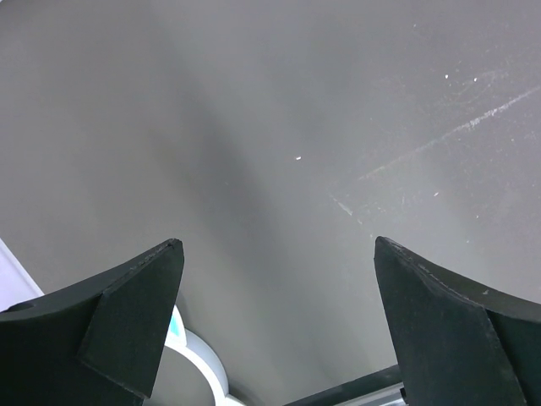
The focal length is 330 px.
- Which lies at a shorter distance from the camera: pixel (9, 183) or the scratched grey table at (279, 127)? Use a full sentence.
- Of pixel (9, 183) and the scratched grey table at (279, 127), the camera is closer to the scratched grey table at (279, 127).
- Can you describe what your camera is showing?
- My two black gripper fingers are above a scuffed grey surface, with a curved white object partly in view near the bottom left.
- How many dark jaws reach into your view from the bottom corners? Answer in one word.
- Two
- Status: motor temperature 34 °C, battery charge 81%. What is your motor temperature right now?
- My motor temperature is 34 °C.
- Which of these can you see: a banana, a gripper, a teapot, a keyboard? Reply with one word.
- Gripper
- Give the depth of pixel (254, 14) relative to the camera. Answer in inches. Use a full sentence.
- In camera coordinates, pixel (254, 14) has a depth of 10.1 inches.
